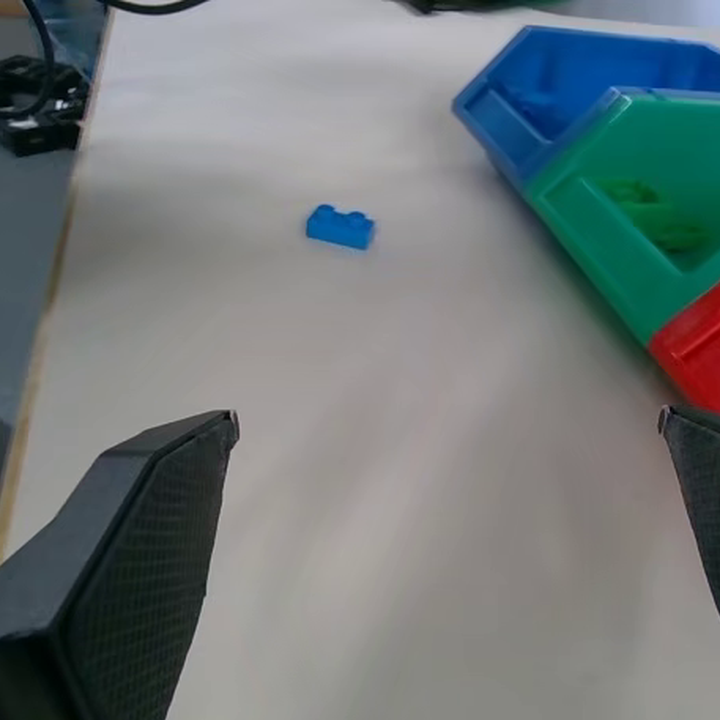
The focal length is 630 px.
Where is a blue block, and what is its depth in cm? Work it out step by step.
Location: (348, 229)
Edge pixels: (310, 219), (374, 234)
Size in pixels = √((374 - 310)² + (234 - 219)²) = 66 px
Actual size ≈ 3.2 cm
Distance = focal length · actual size / size in pixels = 630 · 3.2 / 66 = 30.5 cm
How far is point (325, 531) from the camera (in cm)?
18.2
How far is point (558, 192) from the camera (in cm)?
29.6
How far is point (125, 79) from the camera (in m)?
0.413
